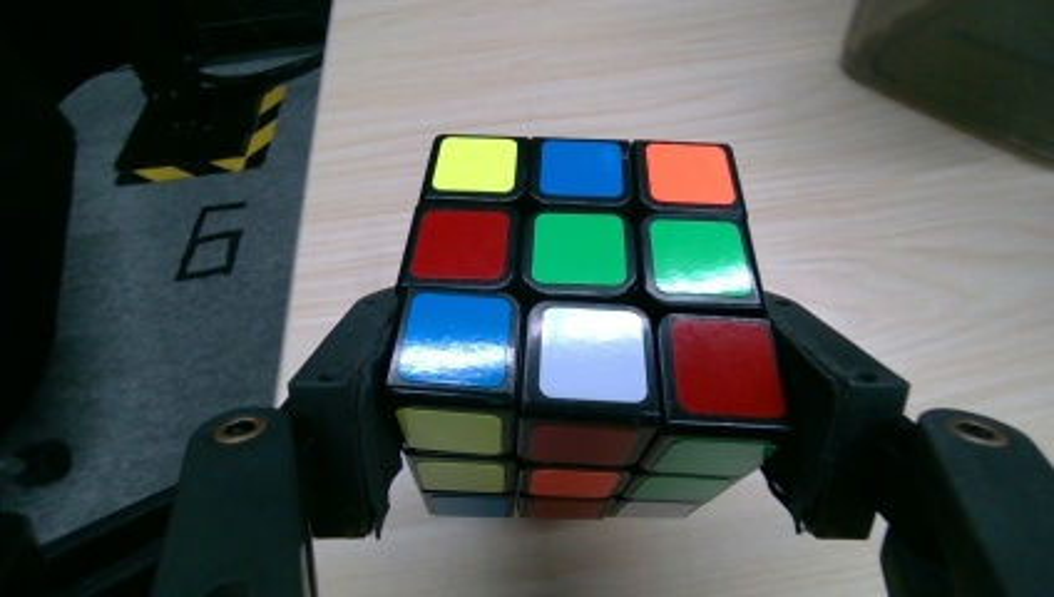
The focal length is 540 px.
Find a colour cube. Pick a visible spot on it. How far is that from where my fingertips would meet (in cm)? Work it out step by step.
Where the fingertips would meet: pixel (572, 334), depth ≈ 11.4 cm
Colour cube: pixel (582, 394), depth ≈ 6.9 cm
Ahead = object depth - fingertip depth = 6.9 - 11.4 = -4.5 cm
Right of the fingertips ≈ -0.2 cm
Down from the fingertips ≈ 0.5 cm
Distance = √(ahead² + right² + down²) = √((-4.5)² + (-0.2)² + 0.5²) = 4.5 cm
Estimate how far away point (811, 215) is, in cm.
21.8
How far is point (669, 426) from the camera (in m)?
0.068
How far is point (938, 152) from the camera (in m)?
0.238
